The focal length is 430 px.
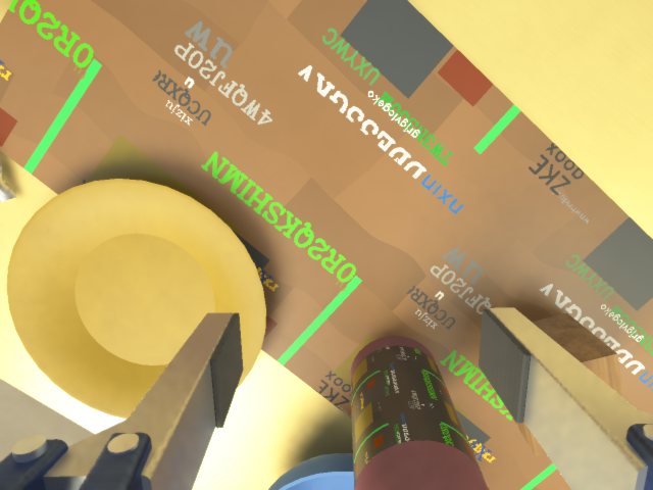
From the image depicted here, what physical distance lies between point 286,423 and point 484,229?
8.26 inches

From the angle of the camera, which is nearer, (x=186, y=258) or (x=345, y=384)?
(x=186, y=258)

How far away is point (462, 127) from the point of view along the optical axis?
27.4cm

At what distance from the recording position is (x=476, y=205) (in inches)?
11.31

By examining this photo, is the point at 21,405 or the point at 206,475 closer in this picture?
the point at 206,475

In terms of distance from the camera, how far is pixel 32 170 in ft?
0.95

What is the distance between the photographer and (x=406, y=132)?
276 mm

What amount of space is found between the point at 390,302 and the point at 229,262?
116mm

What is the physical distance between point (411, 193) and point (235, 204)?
119mm

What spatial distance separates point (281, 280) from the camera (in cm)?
30.5

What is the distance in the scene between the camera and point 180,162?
286mm

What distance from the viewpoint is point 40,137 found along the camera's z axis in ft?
0.93

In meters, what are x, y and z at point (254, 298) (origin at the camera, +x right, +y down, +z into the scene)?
(-0.049, 0.036, 0.292)

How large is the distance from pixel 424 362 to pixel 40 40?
1.051 feet

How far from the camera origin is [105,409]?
31.7cm

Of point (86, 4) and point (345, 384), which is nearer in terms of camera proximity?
point (86, 4)

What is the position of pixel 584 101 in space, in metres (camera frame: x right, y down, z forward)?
(0.162, -0.090, 0.269)
